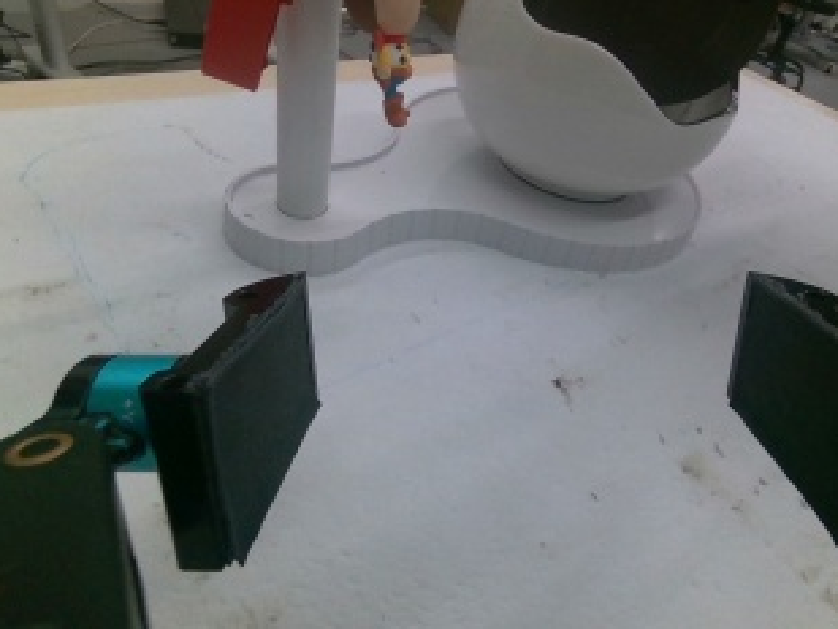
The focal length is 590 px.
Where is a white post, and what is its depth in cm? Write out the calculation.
Location: (310, 17)
Edges: (277, 98), (334, 98)
Size in the image = 334 - 277 = 57 px
Actual size ≈ 1.9 cm
Depth = focal length × actual size / size in the image = 590 × 1.9 / 57 = 19.7 cm
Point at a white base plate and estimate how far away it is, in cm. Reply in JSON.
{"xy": [435, 188], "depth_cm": 26.8}
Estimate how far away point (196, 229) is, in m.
0.23
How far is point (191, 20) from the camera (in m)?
1.91
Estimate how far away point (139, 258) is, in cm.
21.4
